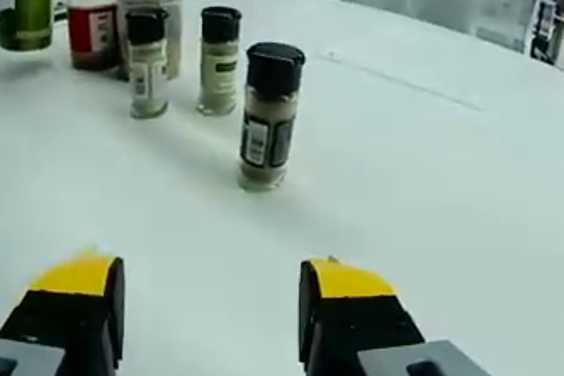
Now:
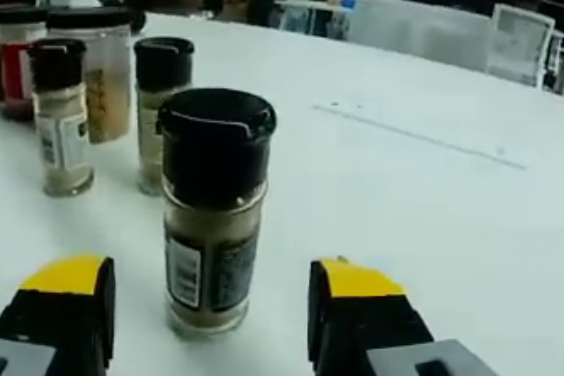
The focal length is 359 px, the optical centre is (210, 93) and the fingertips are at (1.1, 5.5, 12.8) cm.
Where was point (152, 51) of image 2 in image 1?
[212, 17]
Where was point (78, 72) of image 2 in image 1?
[162, 31]
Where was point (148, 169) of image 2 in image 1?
[208, 96]
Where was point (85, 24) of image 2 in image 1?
out of view
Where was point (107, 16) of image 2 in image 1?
out of view
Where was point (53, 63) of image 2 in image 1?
[144, 25]
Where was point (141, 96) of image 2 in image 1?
[204, 46]
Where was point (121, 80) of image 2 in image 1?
[175, 35]
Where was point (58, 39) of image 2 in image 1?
[146, 8]
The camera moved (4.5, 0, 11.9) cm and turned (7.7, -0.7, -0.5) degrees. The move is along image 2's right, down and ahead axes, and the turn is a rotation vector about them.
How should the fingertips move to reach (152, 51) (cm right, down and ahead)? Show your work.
Match in image 1: (212, 17)
Lens distortion: small
Corrected for the turn = (212, 17) rotated by (-7.7, 0.7, 0.5) degrees = (217, 66)
Parallax in x = 217 - 152 = 65 px
Pixels from centre = 217 - 210 = 7 px
Depth = (focal length * move right - pixels from centre * move ahead) / parallax = (359 * 4.5 - 7 * 11.9) / 65 = (1615.5 - 83.3) / 65 = 1532.2 / 65 = 23.6 cm
Right of the camera = (x - centre x) * depth / focal length = (152 - 210) * 23.6 / 359 = -3.8 cm
Down from the camera = (y - centre y) * depth / focal length = (51 - 93) * 23.6 / 359 = -2.8 cm
Offset = (right, down, depth) - fingertips = (-3.8, -2.8, 23.6) - (1.1, 5.5, 12.8) = (-4.9, -8.3, 10.8) cm
Would closing now pinch that exact spot? no
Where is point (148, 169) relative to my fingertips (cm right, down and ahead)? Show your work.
Match in image 1: (208, 96)
Lens distortion: small
Corrected for the turn = (208, 96) rotated by (-7.7, 0.7, 0.5) degrees = (212, 145)
Parallax in x = 212 - 148 = 64 px
Pixels from centre = 212 - 210 = 2 px
Depth = (focal length * move right - pixels from centre * move ahead) / parallax = (359 * 4.5 - 2 * 11.9) / 64 = (1615.5 - 23.8) / 64 = 1591.7 / 64 = 24.9 cm
Right of the camera = (x - centre x) * depth / focal length = (148 - 210) * 24.9 / 359 = -4.3 cm
Down from the camera = (y - centre y) * depth / focal length = (169 - 93) * 24.9 / 359 = 5.3 cm
Offset = (right, down, depth) - fingertips = (-4.3, 5.3, 24.9) - (1.1, 5.5, 12.8) = (-5.4, -0.2, 12.1) cm
Would closing now pinch that exact spot? no
